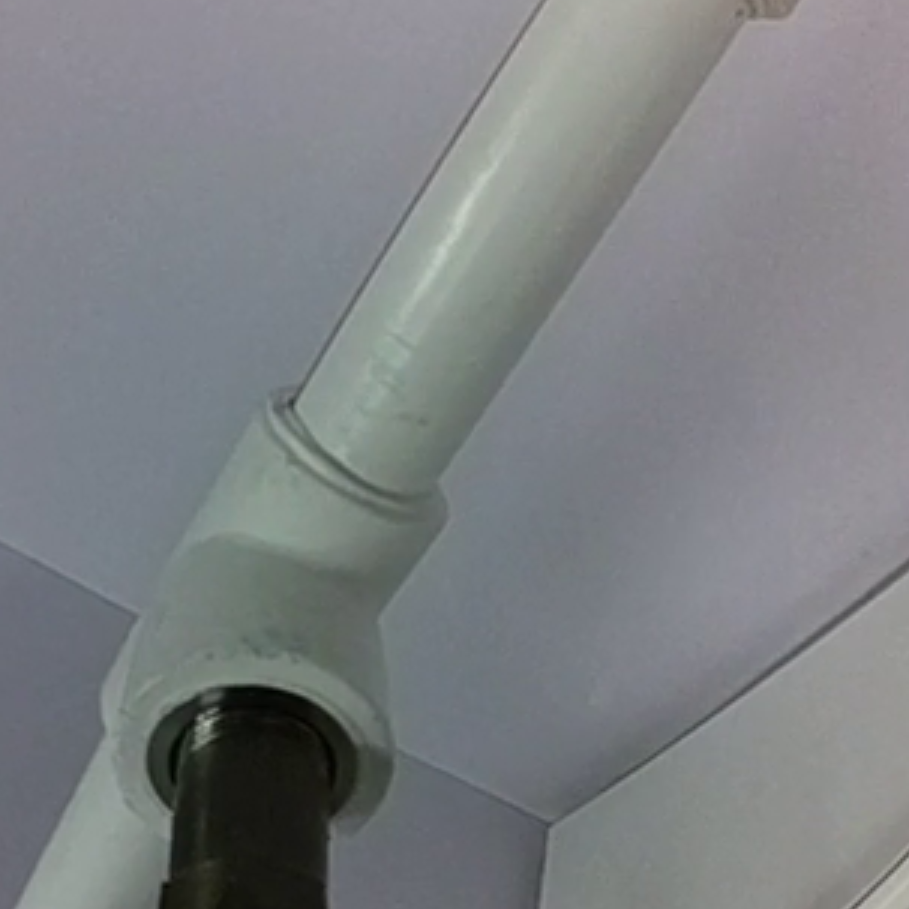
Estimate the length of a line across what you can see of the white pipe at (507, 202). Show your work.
Actual size ≈ 2.2 cm
Edge pixels: (443, 160), (586, 254)
Apparent size = √((586 − 443)² + (254 − 160)²) = 171 px
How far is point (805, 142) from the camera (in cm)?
45.9
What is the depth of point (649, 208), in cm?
50.3
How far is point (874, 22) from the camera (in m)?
0.41
